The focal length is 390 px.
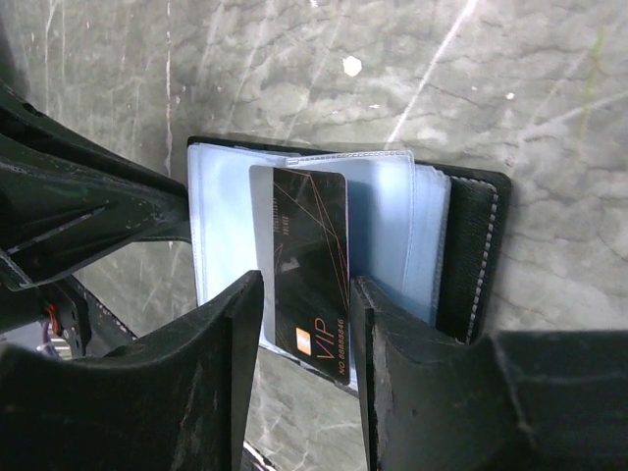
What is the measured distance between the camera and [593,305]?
108mm

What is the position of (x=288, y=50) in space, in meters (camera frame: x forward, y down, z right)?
(0.154, -0.073, -0.013)

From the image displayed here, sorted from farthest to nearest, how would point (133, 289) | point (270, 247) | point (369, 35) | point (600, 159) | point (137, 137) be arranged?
1. point (133, 289)
2. point (137, 137)
3. point (270, 247)
4. point (369, 35)
5. point (600, 159)

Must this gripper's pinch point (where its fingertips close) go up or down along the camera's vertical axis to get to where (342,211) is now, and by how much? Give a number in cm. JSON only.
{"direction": "up", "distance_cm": 2.4}

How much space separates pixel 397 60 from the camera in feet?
0.42

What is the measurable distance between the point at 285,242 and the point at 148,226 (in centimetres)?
8.5

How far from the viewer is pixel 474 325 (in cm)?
12.7

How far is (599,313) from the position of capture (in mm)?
108

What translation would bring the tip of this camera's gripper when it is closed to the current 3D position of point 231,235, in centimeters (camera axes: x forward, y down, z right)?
(3.8, -1.6, -4.1)

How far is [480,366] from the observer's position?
35 mm

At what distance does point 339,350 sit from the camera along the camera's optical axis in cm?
15.2

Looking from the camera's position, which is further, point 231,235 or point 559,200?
point 231,235

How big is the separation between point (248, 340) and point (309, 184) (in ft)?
0.19

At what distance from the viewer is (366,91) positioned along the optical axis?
5.39 inches

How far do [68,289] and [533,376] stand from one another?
438 millimetres

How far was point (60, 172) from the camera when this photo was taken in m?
0.16

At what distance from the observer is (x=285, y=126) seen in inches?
6.45

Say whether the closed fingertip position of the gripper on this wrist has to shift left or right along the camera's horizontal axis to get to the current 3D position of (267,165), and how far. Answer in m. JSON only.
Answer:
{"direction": "left", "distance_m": 0.019}

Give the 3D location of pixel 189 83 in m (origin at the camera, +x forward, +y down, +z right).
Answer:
(0.197, -0.076, -0.067)

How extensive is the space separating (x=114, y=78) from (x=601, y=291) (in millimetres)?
275

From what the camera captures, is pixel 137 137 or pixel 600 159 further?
pixel 137 137

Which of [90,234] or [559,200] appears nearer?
[559,200]

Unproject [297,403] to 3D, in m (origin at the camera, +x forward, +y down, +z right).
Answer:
(0.202, 0.090, -0.012)

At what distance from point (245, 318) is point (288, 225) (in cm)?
5.2

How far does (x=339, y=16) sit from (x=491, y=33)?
5.4 cm

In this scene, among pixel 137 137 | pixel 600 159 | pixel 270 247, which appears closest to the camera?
pixel 600 159

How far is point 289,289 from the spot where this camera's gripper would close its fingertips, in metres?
0.02
